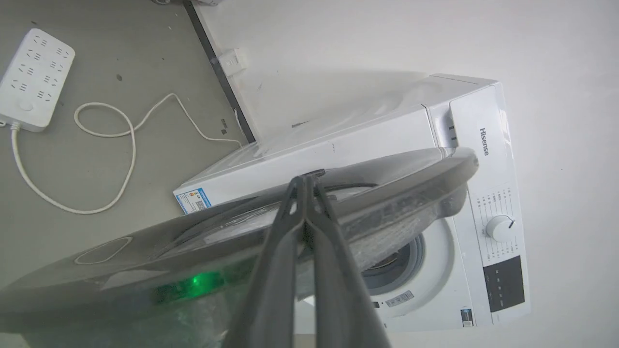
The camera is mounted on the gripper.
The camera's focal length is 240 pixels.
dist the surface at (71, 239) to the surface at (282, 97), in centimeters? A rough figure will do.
About 86 centimeters, straight-line.

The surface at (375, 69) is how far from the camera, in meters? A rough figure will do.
The surface at (375, 69) sits about 0.93 meters away.

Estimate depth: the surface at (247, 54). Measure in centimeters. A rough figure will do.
Maybe 106 centimeters.

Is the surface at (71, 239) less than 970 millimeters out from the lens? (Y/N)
Y.

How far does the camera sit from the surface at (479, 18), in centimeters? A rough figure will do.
I'd say 79 centimeters.

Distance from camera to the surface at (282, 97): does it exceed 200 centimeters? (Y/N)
N.

